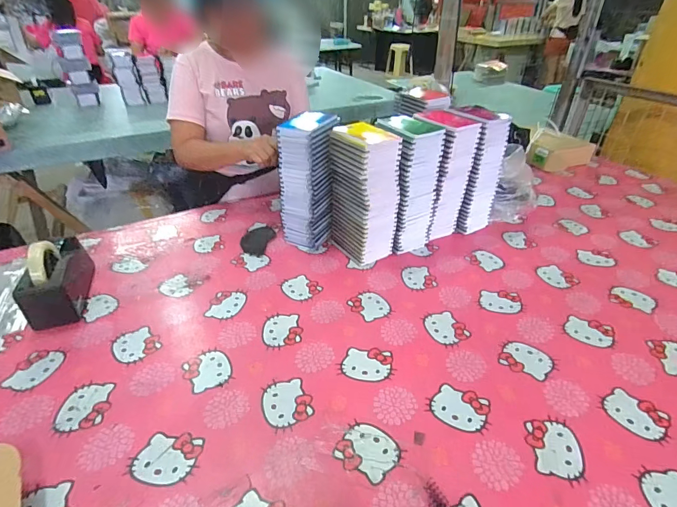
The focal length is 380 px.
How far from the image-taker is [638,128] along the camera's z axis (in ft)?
4.691

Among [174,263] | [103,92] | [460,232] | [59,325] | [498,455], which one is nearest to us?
[498,455]

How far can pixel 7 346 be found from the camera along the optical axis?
2.292 feet

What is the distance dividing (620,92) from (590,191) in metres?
0.664

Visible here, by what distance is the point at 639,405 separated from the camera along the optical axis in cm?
57.8

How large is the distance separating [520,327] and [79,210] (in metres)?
2.391

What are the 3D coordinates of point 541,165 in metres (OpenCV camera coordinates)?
(0.736, -0.318, 1.370)

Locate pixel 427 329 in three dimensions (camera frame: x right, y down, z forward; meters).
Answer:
(0.167, 0.142, 0.713)

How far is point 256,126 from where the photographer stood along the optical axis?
3.611 feet

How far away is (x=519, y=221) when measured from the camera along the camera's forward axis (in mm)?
1036

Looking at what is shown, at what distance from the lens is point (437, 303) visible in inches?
30.48

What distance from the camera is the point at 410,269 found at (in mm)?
862

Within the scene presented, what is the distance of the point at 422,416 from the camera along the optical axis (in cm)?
56.7

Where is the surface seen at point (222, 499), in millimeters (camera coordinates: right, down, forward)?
(-143, 306, 478)

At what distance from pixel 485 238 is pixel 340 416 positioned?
0.623 meters

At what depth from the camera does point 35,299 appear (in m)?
0.703

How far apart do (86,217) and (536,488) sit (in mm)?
2506

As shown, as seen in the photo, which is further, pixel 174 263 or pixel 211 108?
pixel 211 108

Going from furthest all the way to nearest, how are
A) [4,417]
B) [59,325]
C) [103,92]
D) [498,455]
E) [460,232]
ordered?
[103,92]
[460,232]
[59,325]
[4,417]
[498,455]

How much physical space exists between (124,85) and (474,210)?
2.057 m

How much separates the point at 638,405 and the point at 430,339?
324mm

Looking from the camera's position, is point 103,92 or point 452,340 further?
point 103,92

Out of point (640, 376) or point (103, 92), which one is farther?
point (103, 92)
